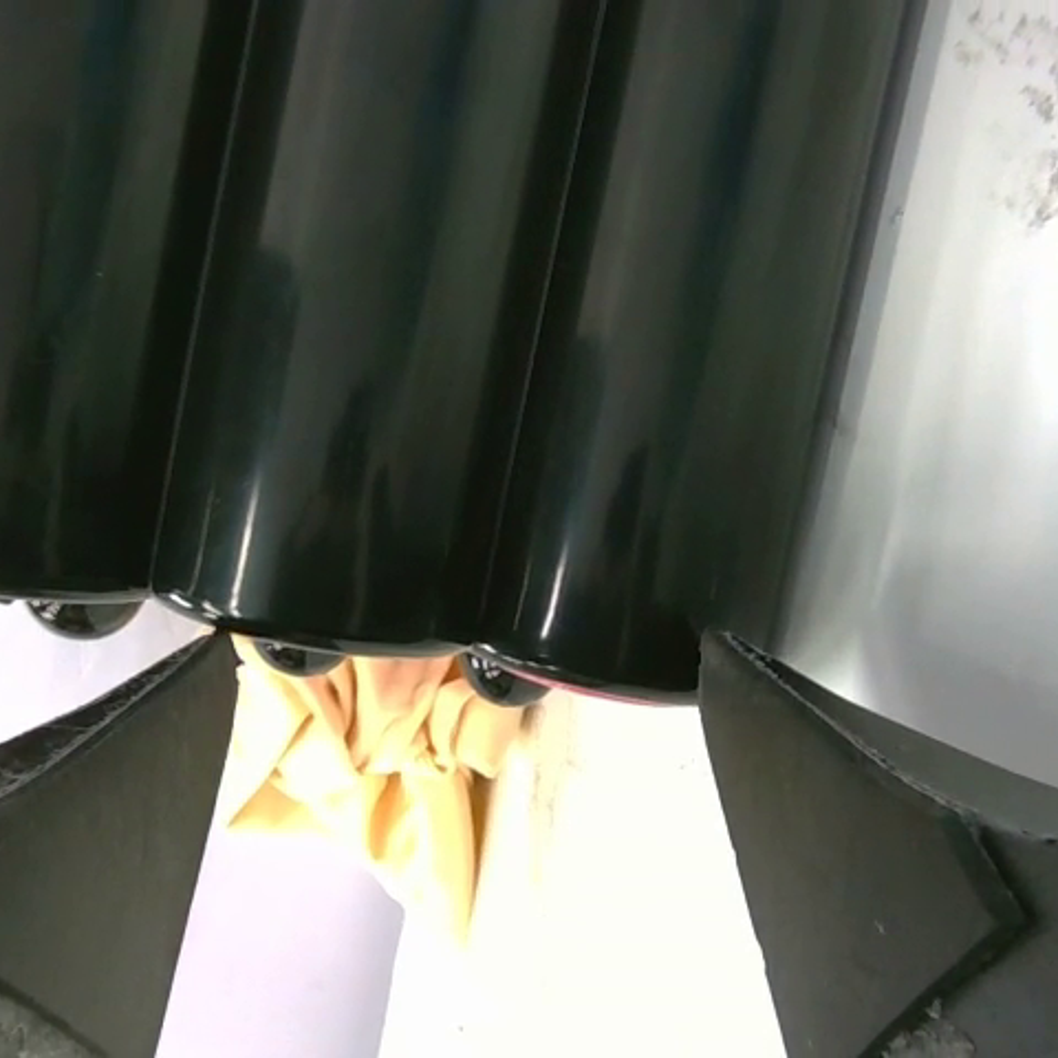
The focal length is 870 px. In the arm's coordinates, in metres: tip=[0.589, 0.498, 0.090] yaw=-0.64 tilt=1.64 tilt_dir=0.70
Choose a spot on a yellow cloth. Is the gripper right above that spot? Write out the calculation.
Yellow cloth: at (380, 754)
Spot straight below the gripper: (465, 651)
Gap right in the image: about -0.163 m
Gap up in the image: about 0.110 m, after correcting for the viewing angle (in raw pixels, the point is below the landing spot)
Image right, in the arm's axes = (cos(yaw), sin(yaw)) = (cos(-0.64), sin(-0.64)) = (0.802, -0.597)
Image up, in the arm's axes = (-sin(yaw), cos(yaw)) = (0.597, 0.802)
Move = gap right * image right + gap up * image up = -0.163 * (0.802, -0.597) + 0.110 * (0.597, 0.802) = (-0.065, 0.186) m
New position = tip + move = (0.589, 0.498) + (-0.065, 0.186) = (0.524, 0.684) m
Length of the move = sqrt((-0.065)^2 + 0.186^2) = 0.197 m
Lined up (within 0.02 m)? 0.197 >= 0.02, so no
